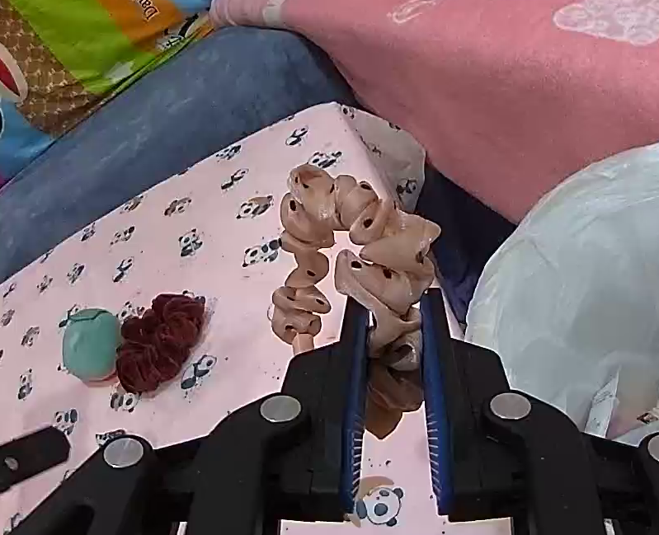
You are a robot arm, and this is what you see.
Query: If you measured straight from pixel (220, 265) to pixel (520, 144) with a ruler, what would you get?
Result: 30.0 cm
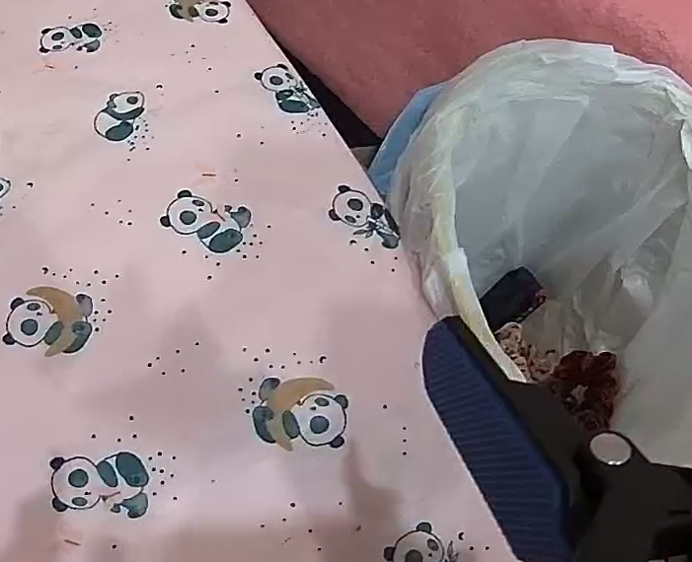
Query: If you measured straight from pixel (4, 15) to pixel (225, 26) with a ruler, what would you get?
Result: 13.0 cm
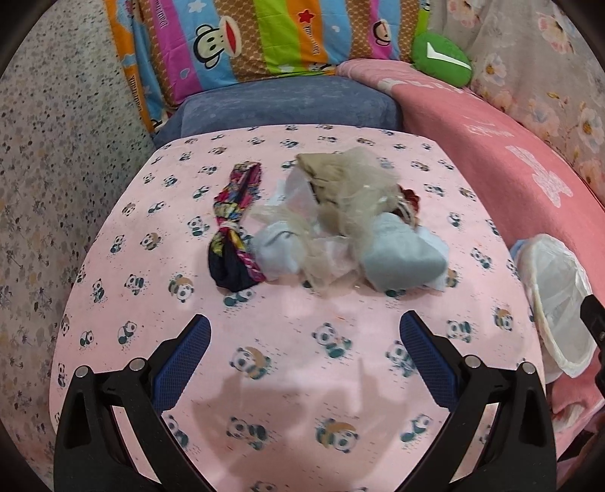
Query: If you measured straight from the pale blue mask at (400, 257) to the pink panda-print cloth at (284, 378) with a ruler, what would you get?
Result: 14.7 cm
